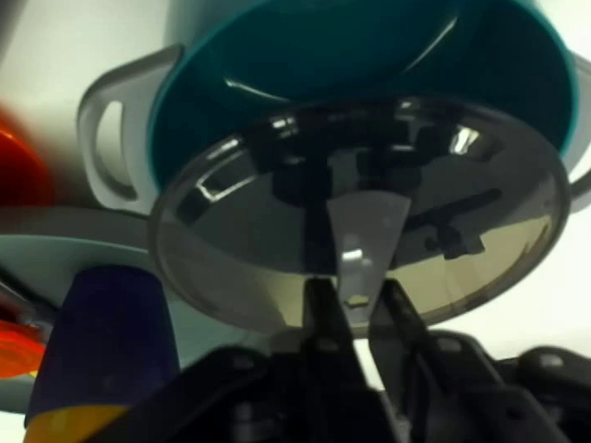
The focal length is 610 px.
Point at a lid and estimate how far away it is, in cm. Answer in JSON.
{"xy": [423, 171], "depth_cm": 14.2}
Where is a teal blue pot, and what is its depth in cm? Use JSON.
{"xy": [313, 22], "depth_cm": 21.7}
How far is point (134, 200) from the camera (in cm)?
18.0
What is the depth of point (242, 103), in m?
0.23
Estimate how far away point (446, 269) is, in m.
0.18
